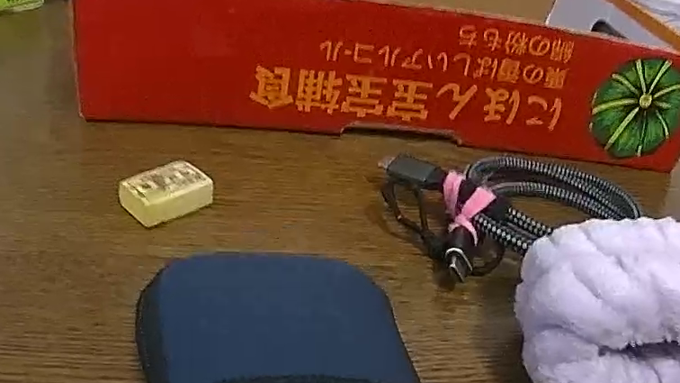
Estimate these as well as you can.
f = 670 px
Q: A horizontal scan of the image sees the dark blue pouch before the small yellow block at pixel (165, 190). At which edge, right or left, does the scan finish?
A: left
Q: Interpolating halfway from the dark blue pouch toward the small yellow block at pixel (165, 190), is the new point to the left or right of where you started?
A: left
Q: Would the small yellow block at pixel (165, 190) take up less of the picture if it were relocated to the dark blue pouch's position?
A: no
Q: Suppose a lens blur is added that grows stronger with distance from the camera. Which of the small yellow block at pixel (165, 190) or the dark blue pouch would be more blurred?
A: the small yellow block
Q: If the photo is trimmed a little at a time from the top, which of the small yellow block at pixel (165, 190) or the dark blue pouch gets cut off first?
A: the small yellow block
